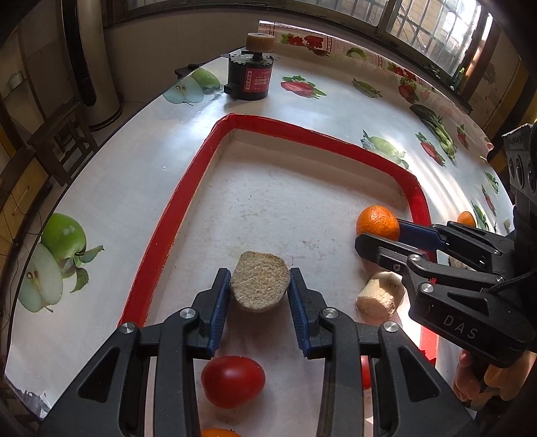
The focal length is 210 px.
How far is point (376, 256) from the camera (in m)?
0.119
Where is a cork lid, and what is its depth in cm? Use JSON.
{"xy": [258, 43], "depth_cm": 17.5}
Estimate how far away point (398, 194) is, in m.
0.183
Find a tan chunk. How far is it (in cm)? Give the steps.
Pixel: (260, 279)
Opposite edges: (234, 271), (284, 293)
Size in pixels = √((284 − 234)² + (293 − 271)²) = 55 px
Actual size ≈ 2.8 cm
Distance = focal length × actual size / size in pixels = 210 × 2.8 / 55 = 10.7 cm
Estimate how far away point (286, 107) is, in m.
0.242
